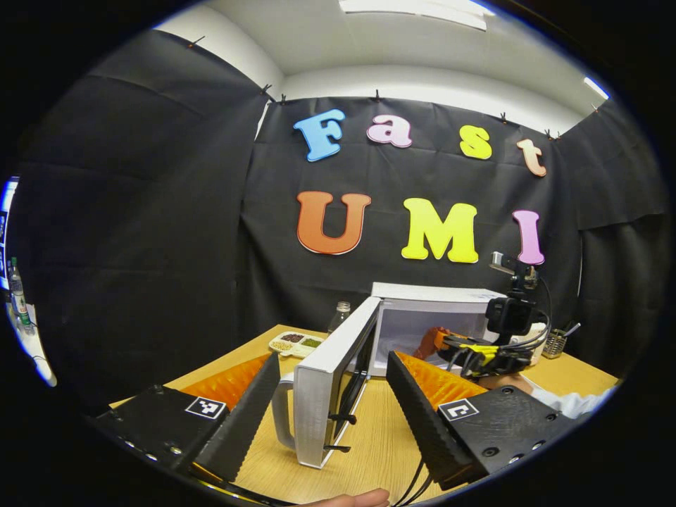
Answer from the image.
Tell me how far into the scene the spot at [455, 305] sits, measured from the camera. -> 387 millimeters.
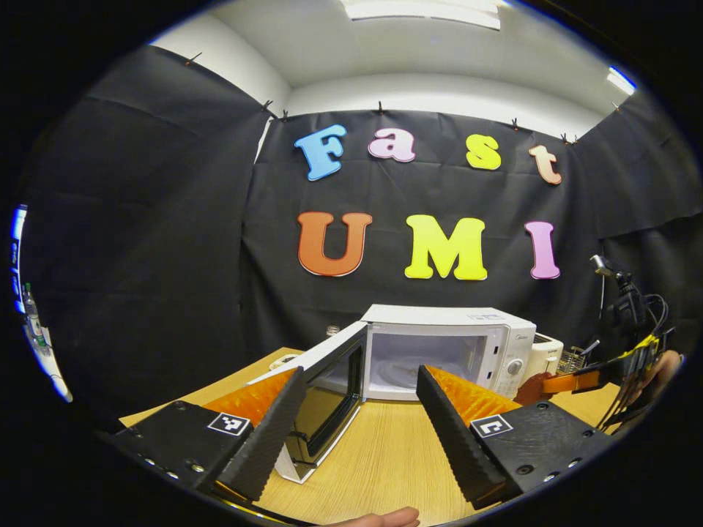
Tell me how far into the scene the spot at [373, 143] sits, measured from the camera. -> 960 millimeters.
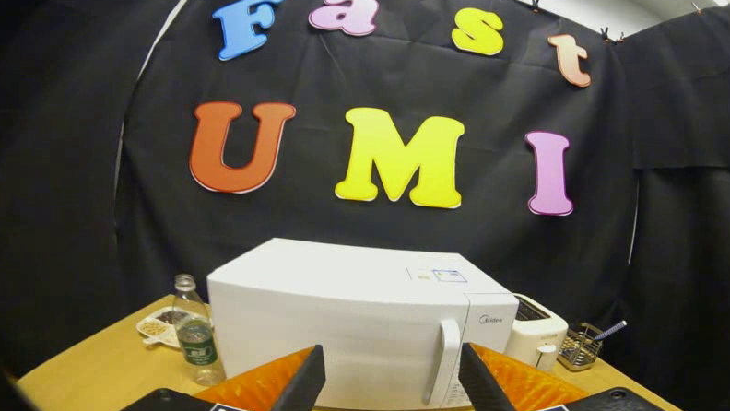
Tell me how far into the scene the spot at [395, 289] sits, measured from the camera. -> 332 millimeters.
